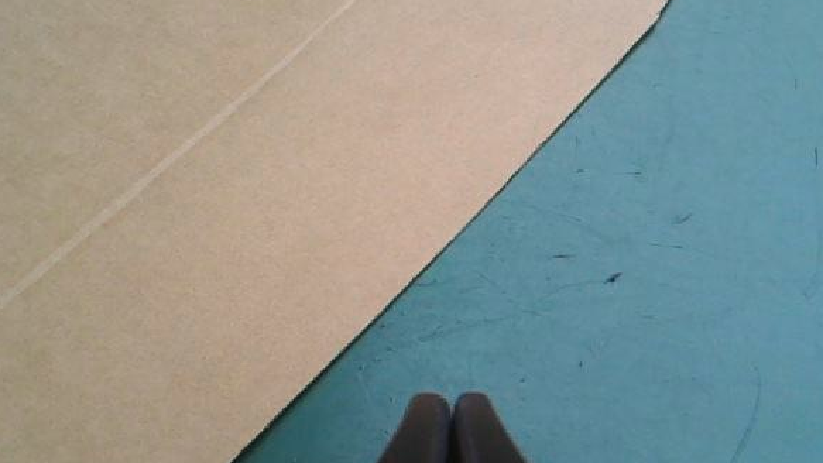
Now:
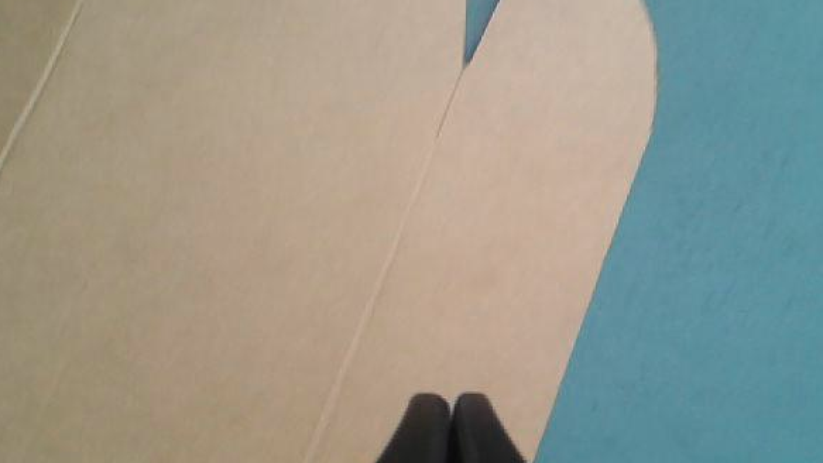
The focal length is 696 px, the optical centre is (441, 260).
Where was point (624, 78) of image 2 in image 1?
out of view
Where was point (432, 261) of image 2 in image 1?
out of view
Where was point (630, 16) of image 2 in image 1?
out of view
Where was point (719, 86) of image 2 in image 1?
out of view
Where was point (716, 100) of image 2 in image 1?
out of view
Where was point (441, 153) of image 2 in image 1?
out of view
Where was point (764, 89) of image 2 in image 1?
out of view
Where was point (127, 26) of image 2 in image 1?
out of view
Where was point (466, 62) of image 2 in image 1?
out of view
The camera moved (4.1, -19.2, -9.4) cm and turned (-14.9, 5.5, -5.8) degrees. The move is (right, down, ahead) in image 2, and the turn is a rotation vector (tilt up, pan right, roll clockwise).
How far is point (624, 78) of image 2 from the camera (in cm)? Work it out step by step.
Match in image 1: out of view, so can't triangulate
Estimated depth ≈ 35.8 cm
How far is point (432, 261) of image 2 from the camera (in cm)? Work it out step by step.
Match in image 1: out of view, so can't triangulate
Estimated depth ≈ 33.8 cm
